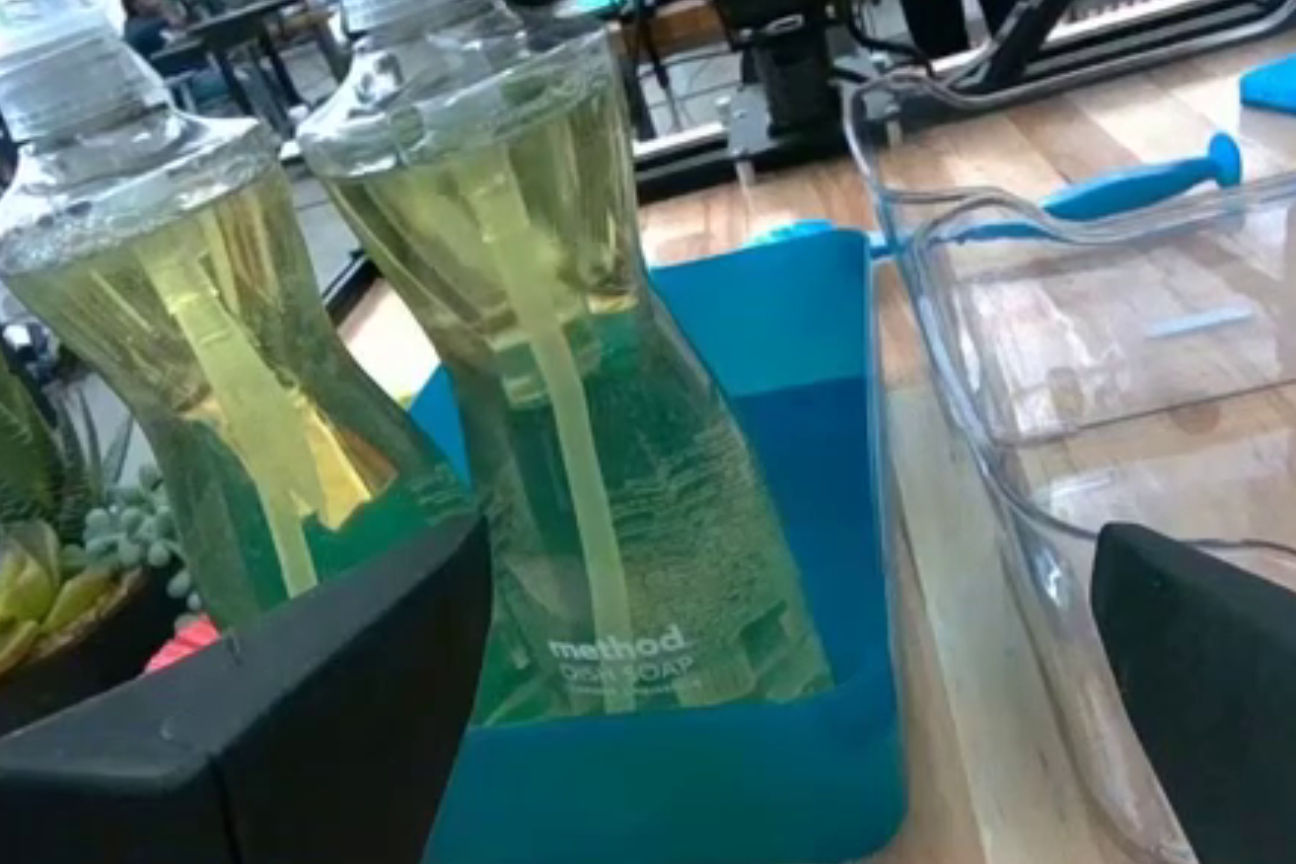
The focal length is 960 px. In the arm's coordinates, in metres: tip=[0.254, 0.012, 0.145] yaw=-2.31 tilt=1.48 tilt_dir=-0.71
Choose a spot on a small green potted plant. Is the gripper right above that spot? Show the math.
Small green potted plant: at (31, 557)
Where the gripper would land: below the picture
Error right in the picture: about -0.283 m
Error up in the picture: about 0.189 m
Picture right, in the arm's axes = (cos(yaw), sin(yaw)) = (cos(-2.31), sin(-2.31)) = (-0.674, -0.739)
Picture up, in the arm's axes = (-sin(yaw), cos(yaw)) = (0.739, -0.674)
Move = error right * picture right + error up * picture up = -0.283 * (-0.674, -0.739) + 0.189 * (0.739, -0.674) = (0.330, 0.082) m
Goal = tip + move = (0.254, 0.012) + (0.330, 0.082) = (0.584, 0.094) m
Length of the move = sqrt(0.330^2 + 0.082^2) = 0.340 m
Lined up (within 0.02 m)? 0.340 >= 0.02, so no
